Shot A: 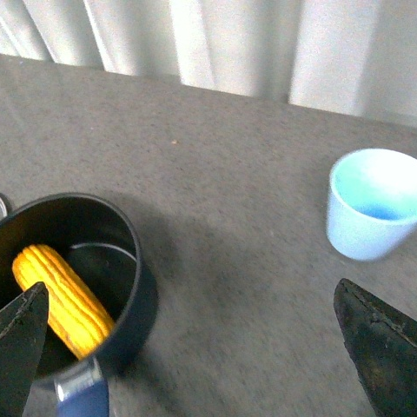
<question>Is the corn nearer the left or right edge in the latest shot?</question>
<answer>left</answer>
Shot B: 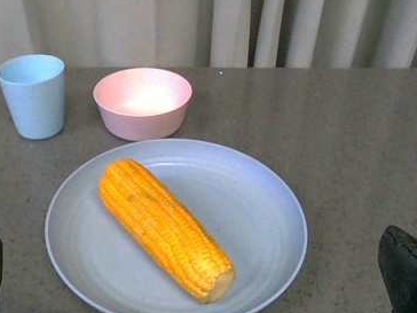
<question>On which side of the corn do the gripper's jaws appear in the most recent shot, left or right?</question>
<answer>right</answer>
